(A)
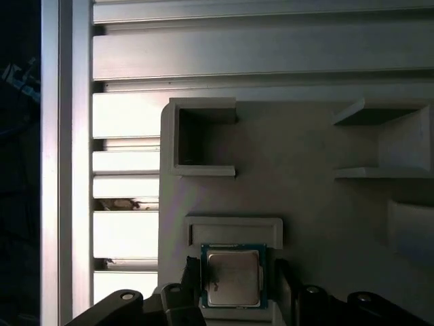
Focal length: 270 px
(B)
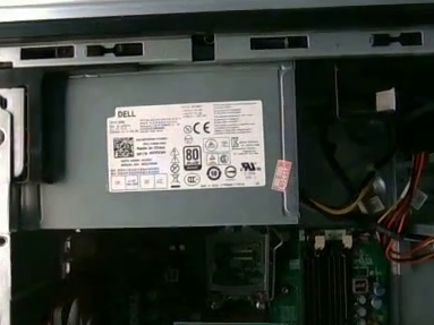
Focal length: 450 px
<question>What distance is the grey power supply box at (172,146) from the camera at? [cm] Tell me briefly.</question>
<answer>Maybe 22.3 centimeters.</answer>
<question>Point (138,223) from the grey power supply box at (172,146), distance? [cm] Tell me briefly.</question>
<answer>It's about 4.2 centimeters.</answer>
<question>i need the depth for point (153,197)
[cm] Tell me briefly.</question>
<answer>Depth: 22.0 centimeters.</answer>
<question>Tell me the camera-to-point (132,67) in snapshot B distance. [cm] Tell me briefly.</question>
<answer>Roughly 21.9 centimeters.</answer>
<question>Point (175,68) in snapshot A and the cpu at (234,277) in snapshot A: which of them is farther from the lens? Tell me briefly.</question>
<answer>Point (175,68) in snapshot A is further away.</answer>
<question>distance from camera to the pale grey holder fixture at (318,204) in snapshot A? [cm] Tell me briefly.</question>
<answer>16.4 centimeters or so.</answer>
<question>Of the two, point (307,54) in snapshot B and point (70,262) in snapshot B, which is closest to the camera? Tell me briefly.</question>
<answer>Point (307,54) in snapshot B, I think.</answer>
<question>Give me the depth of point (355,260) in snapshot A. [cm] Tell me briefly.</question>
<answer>16.2 centimeters, roughly.</answer>
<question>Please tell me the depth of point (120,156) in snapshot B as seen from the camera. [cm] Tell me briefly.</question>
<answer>22.2 centimeters.</answer>
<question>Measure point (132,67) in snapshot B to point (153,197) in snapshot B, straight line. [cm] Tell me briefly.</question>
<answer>Looks like 6.4 centimeters.</answer>
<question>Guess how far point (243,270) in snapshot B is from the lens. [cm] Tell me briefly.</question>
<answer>Looks like 35.4 centimeters.</answer>
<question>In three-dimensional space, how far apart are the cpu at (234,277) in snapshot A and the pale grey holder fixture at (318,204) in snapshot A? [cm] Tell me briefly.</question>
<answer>~6.7 centimeters</answer>
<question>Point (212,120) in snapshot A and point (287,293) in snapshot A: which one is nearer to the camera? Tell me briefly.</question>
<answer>Point (287,293) in snapshot A is in front.</answer>
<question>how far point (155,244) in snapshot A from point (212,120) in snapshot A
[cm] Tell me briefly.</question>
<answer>Estimated: 8.9 centimeters.</answer>
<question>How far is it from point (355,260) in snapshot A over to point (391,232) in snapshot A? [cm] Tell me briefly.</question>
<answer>It comes to 2.7 centimeters.</answer>
